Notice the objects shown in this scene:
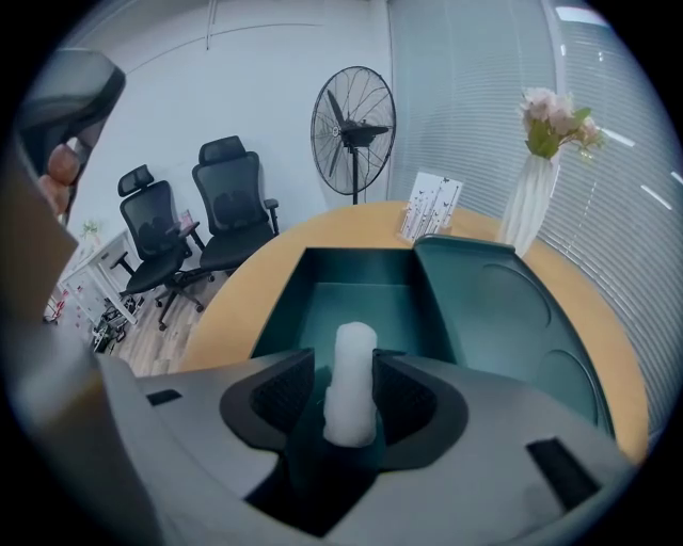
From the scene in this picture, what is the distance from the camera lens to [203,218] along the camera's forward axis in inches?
45.06

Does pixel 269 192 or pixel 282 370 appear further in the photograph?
pixel 269 192

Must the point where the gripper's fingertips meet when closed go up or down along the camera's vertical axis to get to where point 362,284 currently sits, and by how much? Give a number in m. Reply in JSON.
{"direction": "up", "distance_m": 0.033}

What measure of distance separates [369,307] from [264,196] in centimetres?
147.0

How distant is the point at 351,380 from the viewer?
0.099m

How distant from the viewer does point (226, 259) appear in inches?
33.70

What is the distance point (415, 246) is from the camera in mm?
161

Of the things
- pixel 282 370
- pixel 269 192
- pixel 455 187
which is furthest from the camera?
pixel 269 192

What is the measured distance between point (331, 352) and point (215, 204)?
1432mm

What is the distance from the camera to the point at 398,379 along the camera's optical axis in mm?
77

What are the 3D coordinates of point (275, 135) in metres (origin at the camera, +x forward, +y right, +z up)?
(0.997, -0.522, 1.048)

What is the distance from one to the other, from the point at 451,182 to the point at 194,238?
1.364m

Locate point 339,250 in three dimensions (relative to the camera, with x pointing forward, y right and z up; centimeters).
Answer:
(18.3, -0.3, 2.2)

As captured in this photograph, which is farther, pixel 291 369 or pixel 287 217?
pixel 287 217

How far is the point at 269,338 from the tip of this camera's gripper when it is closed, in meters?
0.048

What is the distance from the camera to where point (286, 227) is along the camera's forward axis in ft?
4.968

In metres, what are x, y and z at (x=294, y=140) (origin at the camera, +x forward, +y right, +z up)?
(1.059, -0.387, 1.036)

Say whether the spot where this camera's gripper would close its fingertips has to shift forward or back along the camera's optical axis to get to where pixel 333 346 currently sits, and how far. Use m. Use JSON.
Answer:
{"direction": "forward", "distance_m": 0.044}

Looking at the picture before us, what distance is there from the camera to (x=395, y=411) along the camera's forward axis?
0.249 ft

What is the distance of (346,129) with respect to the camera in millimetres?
776

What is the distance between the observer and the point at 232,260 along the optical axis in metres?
0.867

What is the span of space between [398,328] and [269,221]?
1.423 metres

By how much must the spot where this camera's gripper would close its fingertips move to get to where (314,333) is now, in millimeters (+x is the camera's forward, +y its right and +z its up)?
(56, -23, -16)

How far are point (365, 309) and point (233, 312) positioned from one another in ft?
0.545

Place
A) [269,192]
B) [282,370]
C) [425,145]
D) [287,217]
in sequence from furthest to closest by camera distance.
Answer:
[287,217]
[269,192]
[425,145]
[282,370]

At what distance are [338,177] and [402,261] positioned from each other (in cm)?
109.3
